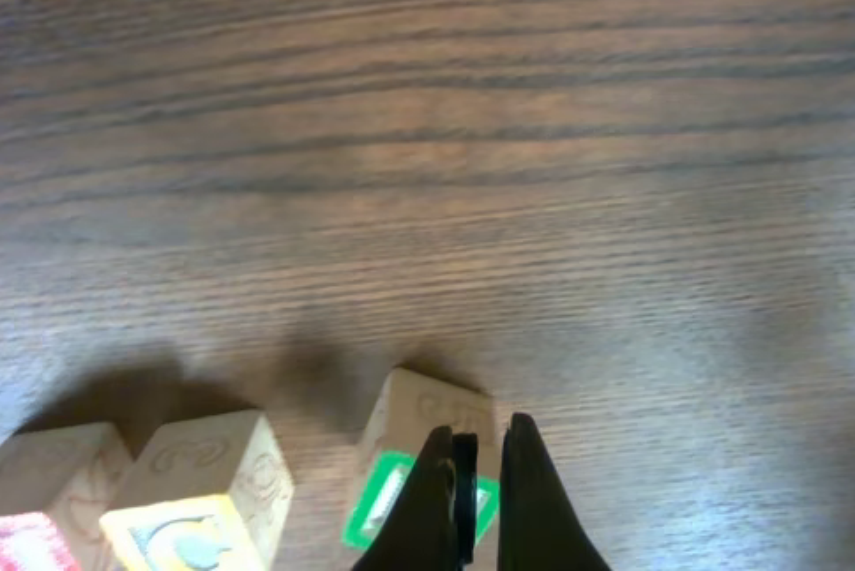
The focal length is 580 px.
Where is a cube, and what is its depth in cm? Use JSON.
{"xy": [196, 511], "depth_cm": 12.8}
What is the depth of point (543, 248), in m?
0.138
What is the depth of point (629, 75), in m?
0.123
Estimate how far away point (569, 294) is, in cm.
14.3
